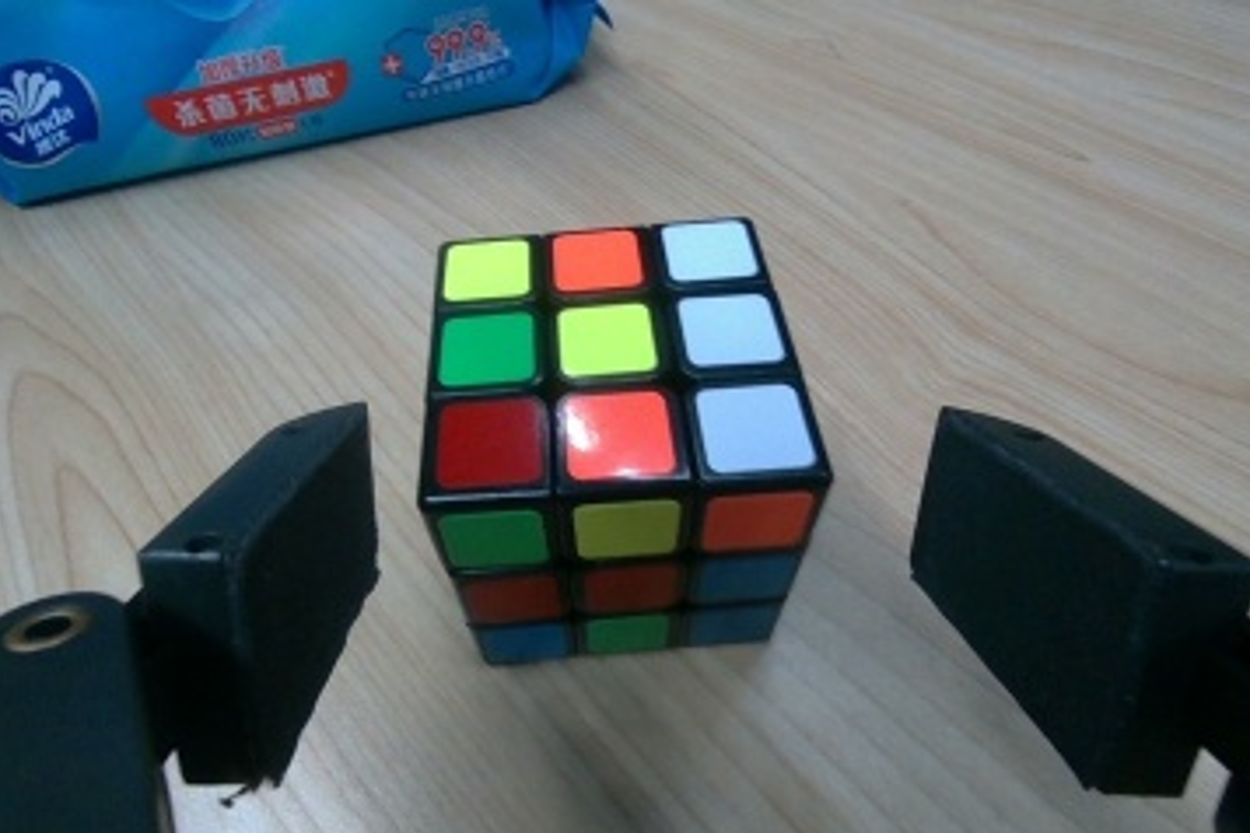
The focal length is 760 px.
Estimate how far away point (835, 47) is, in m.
0.28
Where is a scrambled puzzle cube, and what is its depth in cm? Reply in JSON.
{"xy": [621, 432], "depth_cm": 10.5}
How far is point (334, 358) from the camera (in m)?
0.20
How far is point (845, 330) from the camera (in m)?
0.19
